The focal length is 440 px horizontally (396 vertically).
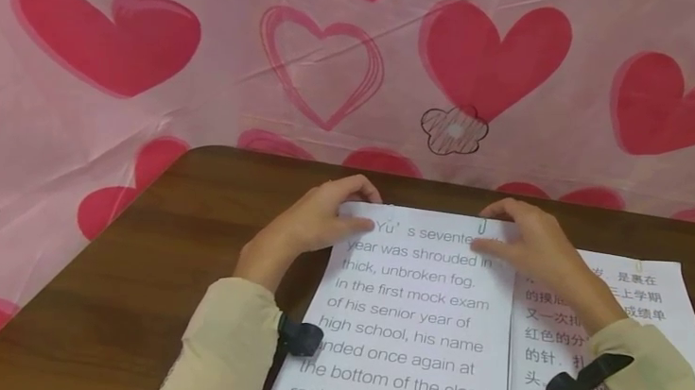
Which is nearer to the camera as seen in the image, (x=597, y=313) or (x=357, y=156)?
(x=597, y=313)

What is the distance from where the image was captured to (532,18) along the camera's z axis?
43.3 centimetres

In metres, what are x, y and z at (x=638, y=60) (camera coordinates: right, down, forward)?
(0.304, -0.162, 0.426)

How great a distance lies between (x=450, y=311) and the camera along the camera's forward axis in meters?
0.449

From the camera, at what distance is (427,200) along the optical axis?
597 millimetres

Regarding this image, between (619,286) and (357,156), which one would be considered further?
(357,156)

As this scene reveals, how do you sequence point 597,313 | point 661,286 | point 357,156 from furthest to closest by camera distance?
1. point 357,156
2. point 661,286
3. point 597,313

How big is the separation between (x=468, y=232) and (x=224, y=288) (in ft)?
0.857

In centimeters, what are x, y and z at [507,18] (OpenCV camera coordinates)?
(16.0, -20.0, 43.8)

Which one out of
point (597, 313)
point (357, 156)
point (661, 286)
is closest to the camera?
point (597, 313)

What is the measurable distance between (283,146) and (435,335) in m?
0.373

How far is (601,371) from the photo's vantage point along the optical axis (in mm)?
315

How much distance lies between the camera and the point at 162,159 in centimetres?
65.5

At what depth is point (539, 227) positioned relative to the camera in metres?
0.406

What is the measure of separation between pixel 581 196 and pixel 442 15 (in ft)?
1.075

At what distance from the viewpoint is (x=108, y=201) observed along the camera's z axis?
0.599m

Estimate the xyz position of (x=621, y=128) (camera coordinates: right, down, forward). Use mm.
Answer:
(325, -92, 481)

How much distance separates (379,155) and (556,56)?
27.2cm

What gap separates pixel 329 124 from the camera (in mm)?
614

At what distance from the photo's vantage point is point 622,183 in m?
0.532

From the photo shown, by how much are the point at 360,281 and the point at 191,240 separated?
20.4 cm

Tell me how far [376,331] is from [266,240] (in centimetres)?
14.8
